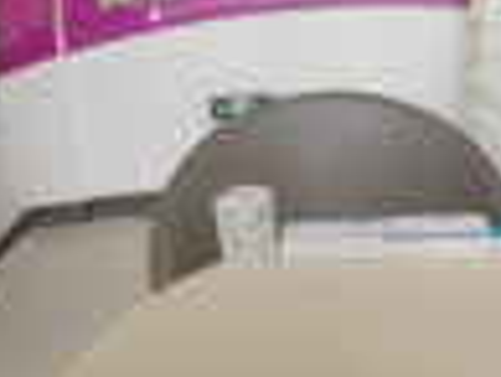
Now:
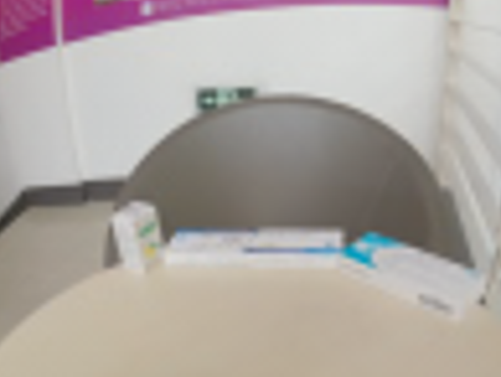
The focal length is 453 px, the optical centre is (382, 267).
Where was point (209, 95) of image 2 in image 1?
[222, 103]
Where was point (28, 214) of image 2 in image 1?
[31, 235]
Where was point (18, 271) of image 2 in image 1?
[26, 293]
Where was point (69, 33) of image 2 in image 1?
[71, 43]
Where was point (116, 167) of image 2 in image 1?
[124, 182]
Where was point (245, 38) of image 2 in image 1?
[260, 43]
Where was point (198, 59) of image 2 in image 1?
[211, 66]
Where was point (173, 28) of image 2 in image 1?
[183, 34]
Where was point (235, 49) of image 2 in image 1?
[249, 54]
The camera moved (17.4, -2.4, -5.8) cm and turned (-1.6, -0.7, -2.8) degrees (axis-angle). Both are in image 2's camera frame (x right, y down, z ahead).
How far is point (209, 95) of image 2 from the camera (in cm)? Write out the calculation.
Same point in image 1: (222, 103)
Lens distortion: too large to triangulate
Estimated depth ≈ 215.1 cm
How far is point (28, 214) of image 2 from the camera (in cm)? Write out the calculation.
Same point in image 1: (31, 235)
Lens distortion: too large to triangulate
Estimated depth ≈ 236.1 cm
